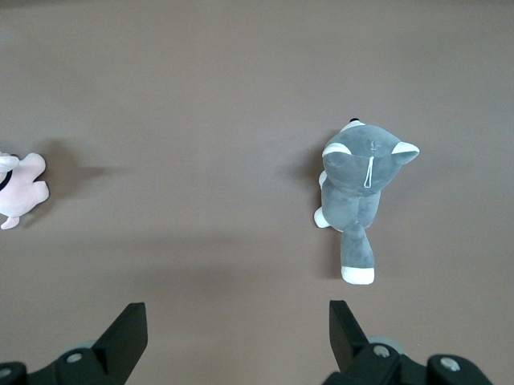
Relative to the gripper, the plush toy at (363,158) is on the right.
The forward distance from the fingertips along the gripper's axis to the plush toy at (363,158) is 29.3 cm.
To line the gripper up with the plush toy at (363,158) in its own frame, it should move 16.4 cm right and 7.7 cm up.
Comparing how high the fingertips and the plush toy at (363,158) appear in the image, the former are lower.
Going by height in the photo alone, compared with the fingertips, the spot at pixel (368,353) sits lower.
